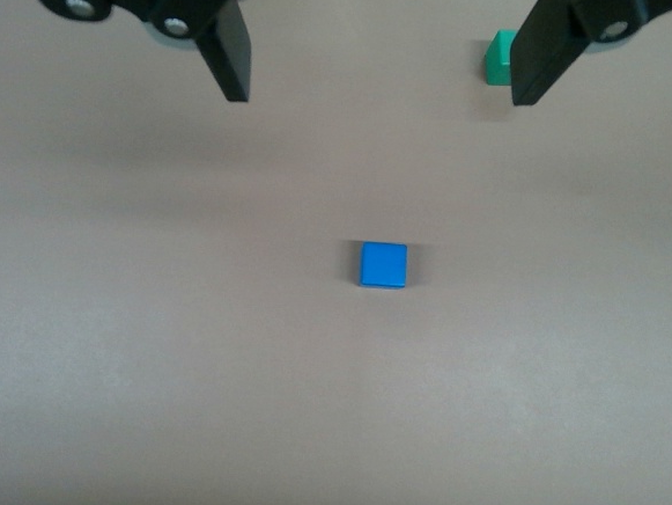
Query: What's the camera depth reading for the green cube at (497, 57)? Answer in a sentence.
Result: The distance between the lens and the green cube at (497, 57) is 56.1 cm.
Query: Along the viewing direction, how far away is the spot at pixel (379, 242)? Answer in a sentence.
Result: Relative to the camera, the spot at pixel (379, 242) sits at a depth of 52.3 cm.
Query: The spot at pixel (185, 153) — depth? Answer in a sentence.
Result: The distance between the lens and the spot at pixel (185, 153) is 58.6 cm.
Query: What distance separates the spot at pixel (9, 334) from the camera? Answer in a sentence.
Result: The camera sees the spot at pixel (9, 334) at a depth of 54.8 cm.
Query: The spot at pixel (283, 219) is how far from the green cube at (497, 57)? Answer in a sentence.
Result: From the green cube at (497, 57) to the spot at pixel (283, 219) it is 34.1 cm.
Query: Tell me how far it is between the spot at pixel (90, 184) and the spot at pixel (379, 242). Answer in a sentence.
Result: The segment joining the spot at pixel (90, 184) and the spot at pixel (379, 242) has a length of 37.8 cm.
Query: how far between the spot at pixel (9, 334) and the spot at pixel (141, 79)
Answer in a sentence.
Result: From the spot at pixel (9, 334) to the spot at pixel (141, 79) it is 36.2 cm.
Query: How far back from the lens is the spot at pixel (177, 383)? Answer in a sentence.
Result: Seen from the camera, the spot at pixel (177, 383) lies at a depth of 53.9 cm.
